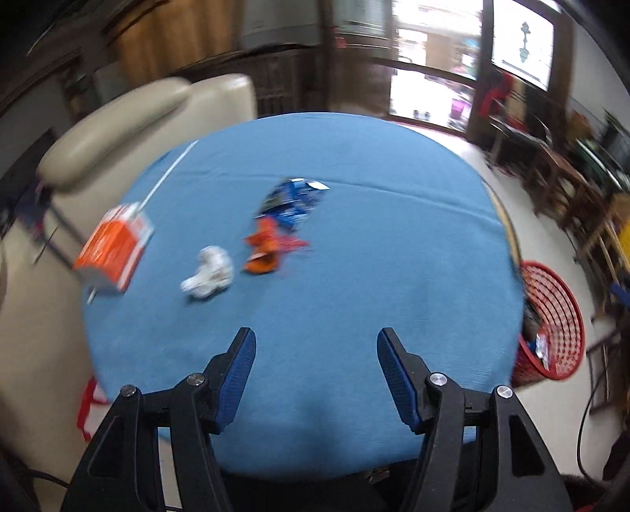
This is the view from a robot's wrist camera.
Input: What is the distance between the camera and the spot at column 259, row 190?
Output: 16.0 inches.
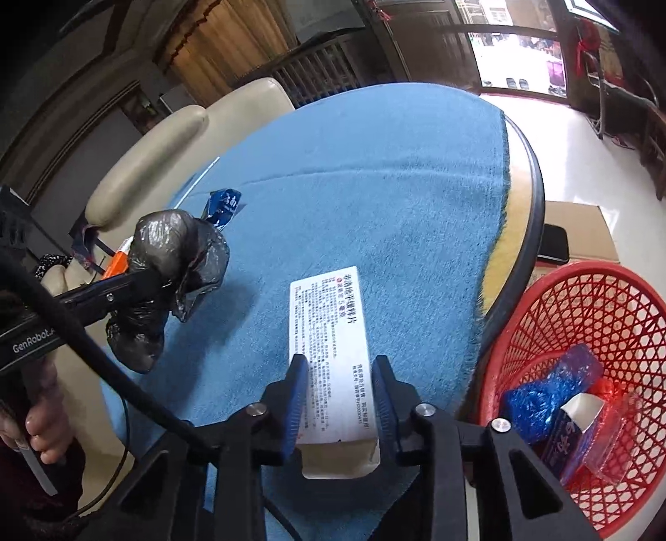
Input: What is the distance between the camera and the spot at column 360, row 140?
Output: 12.1 inches.
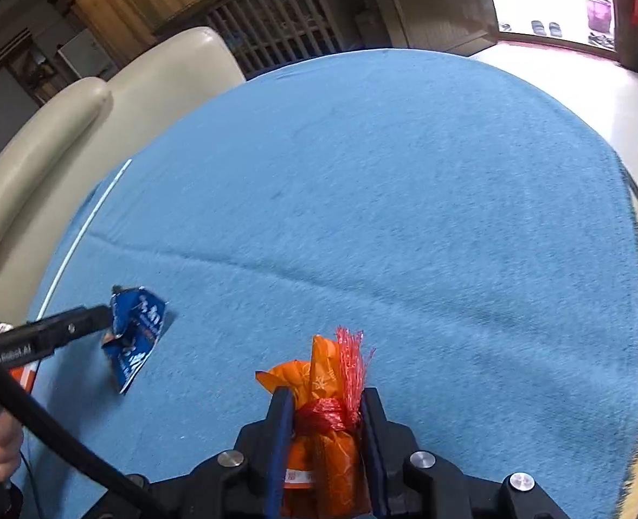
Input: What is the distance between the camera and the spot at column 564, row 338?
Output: 5.3 inches.
